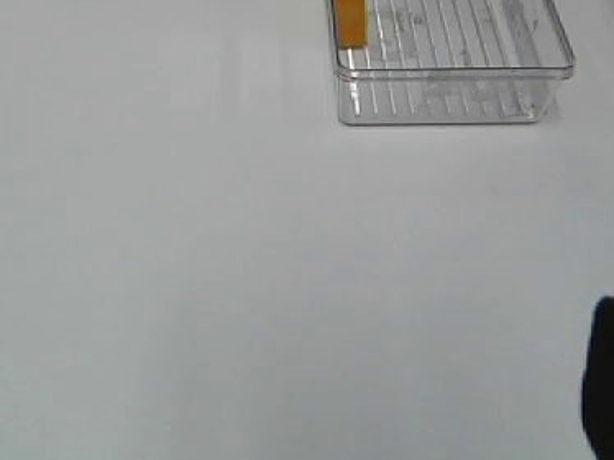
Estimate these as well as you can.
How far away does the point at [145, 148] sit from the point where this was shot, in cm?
Roughly 46 centimeters
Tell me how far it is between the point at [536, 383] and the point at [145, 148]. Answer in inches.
Roughly 9 inches
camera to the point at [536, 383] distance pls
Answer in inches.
Roughly 15 inches
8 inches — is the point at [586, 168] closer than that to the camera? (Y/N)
N
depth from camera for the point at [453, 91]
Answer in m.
Roughly 0.46 meters
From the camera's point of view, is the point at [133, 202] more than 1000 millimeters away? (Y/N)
N
